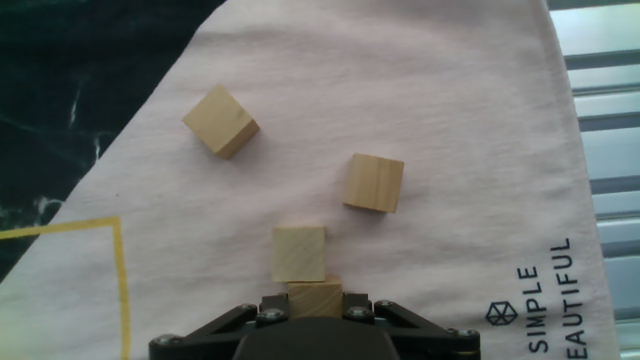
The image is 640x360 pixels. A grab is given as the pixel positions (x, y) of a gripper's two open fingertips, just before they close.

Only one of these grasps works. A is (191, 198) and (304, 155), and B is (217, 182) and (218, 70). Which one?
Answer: B

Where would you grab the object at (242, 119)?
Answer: [[195, 155], [256, 96]]

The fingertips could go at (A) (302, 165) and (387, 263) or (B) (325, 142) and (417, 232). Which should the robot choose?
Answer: B

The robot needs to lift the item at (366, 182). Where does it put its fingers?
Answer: [[329, 175], [413, 194]]

